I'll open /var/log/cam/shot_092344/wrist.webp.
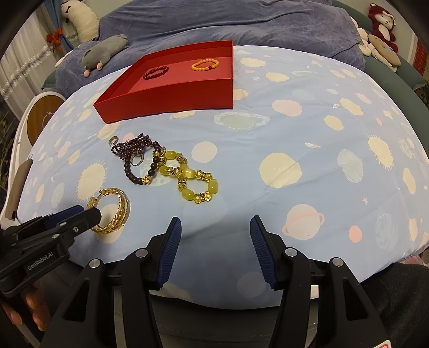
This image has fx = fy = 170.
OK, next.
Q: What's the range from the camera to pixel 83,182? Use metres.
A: approx. 0.195 metres
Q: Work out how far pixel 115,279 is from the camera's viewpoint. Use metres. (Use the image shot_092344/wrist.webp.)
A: approx. 0.061 metres
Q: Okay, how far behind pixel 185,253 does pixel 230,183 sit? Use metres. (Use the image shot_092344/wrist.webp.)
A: approx. 0.030 metres
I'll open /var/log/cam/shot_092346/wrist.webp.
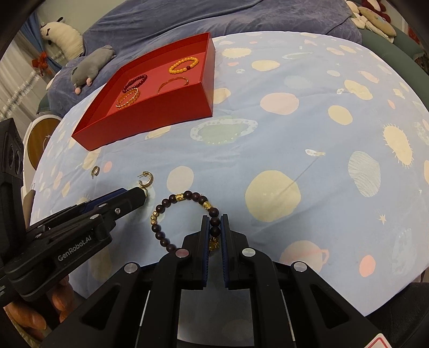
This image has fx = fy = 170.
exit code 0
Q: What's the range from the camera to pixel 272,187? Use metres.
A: approx. 0.133 metres
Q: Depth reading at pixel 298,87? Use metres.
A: approx. 0.178 metres
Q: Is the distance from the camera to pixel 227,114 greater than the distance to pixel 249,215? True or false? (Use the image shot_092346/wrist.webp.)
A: true
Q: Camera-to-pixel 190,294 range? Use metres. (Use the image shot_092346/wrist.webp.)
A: approx. 0.111 metres
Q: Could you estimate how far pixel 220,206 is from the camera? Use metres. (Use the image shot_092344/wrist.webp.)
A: approx. 0.156 metres
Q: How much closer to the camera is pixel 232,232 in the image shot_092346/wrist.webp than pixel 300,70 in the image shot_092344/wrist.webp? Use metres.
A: 0.188 metres
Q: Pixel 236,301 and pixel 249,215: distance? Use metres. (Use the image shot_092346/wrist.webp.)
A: approx. 0.071 metres
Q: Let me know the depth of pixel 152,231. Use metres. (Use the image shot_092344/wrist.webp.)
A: approx. 0.151 metres
